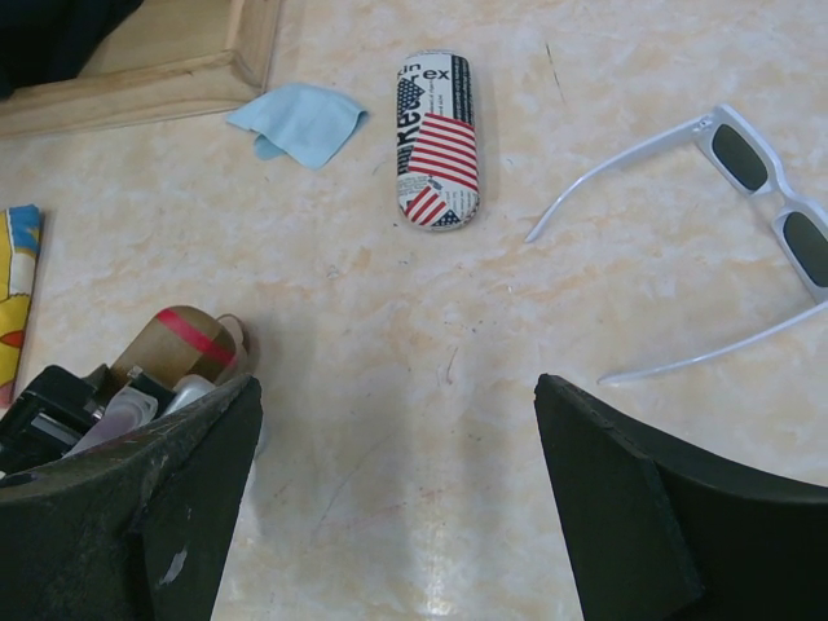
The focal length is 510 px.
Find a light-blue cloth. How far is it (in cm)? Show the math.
Location: (303, 122)
Endpoints: (259, 157), (327, 89)
Apparent size = √((327 − 259)² + (157 − 89)²) = 96 px
Physical size ≈ 8.6 cm
Distance = focal length × physical size ÷ apparent size = 510 × 8.6 ÷ 96 = 45.7 cm
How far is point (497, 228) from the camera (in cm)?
38.5
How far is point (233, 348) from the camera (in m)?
0.340
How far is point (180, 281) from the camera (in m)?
0.434
